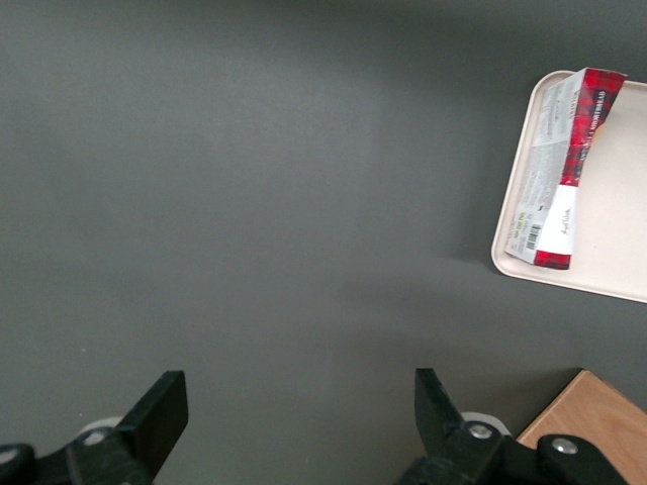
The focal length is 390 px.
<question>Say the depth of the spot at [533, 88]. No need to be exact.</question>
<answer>491 mm</answer>
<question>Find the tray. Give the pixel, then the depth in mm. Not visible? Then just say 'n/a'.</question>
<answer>[607, 238], 511 mm</answer>
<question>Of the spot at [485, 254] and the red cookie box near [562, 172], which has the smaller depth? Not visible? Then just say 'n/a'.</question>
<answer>the red cookie box near [562, 172]</answer>
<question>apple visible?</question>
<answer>nope</answer>
